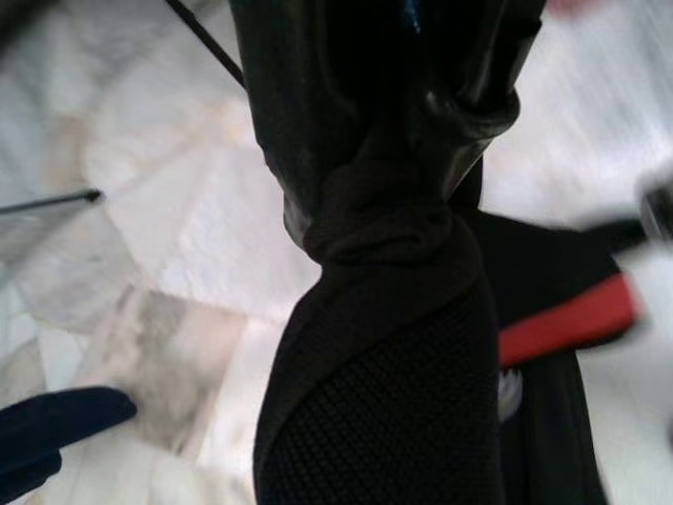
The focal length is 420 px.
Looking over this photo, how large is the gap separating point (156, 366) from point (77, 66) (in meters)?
0.704

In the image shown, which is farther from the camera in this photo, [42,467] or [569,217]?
[42,467]

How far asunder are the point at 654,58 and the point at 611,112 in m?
0.090

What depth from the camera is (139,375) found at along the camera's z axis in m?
0.853

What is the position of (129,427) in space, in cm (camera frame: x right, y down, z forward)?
(-42.0, 34.1, 85.2)

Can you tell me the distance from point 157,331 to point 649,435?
0.839m

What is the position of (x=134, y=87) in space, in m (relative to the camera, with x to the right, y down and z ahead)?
(-0.433, -0.372, 0.896)

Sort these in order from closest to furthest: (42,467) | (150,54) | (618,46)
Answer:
(618,46) → (42,467) → (150,54)

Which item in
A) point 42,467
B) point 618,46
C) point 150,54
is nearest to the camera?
point 618,46

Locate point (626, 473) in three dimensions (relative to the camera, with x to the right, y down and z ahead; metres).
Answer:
(0.398, 0.292, 0.570)

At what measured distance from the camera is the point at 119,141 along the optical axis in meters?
0.904

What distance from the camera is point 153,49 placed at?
0.884 meters

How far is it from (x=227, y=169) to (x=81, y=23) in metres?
0.537

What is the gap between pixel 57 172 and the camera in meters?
0.961

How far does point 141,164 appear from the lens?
0.884m

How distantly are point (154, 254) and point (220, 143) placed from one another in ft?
0.866

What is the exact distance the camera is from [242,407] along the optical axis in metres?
0.770

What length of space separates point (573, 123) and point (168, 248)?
29.68 inches

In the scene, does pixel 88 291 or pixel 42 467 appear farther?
pixel 88 291

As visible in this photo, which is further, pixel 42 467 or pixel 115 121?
pixel 115 121

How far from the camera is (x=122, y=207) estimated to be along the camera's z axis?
0.895 metres

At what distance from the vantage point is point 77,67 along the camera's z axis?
951mm

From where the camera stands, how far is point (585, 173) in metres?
0.613
